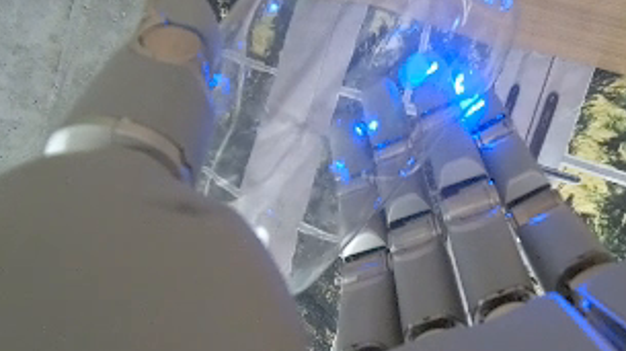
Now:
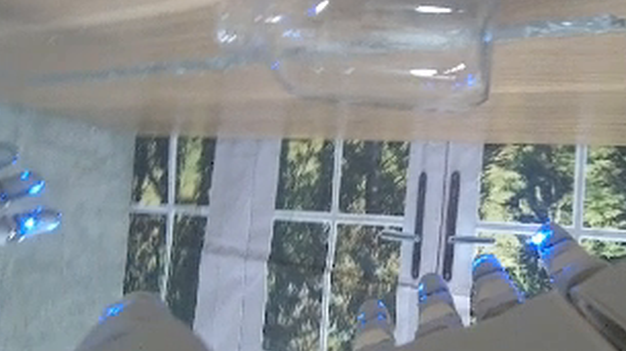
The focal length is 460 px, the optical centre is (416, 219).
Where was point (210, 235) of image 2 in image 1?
[273, 97]
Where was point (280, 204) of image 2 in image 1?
[349, 80]
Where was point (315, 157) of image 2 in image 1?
[399, 34]
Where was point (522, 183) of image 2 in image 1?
out of view
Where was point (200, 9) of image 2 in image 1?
out of view
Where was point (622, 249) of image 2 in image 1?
out of view
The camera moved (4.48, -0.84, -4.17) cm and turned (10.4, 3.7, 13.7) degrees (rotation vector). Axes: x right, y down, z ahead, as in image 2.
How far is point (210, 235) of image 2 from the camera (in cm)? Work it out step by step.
In image 1: (273, 97)
Lens distortion: small, but non-square pixels can throw off triangulation
Estimated depth ≈ 76.1 cm
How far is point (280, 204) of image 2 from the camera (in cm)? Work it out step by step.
In image 1: (349, 80)
Lens distortion: small, but non-square pixels can throw off triangulation
Estimated depth ≈ 69.4 cm
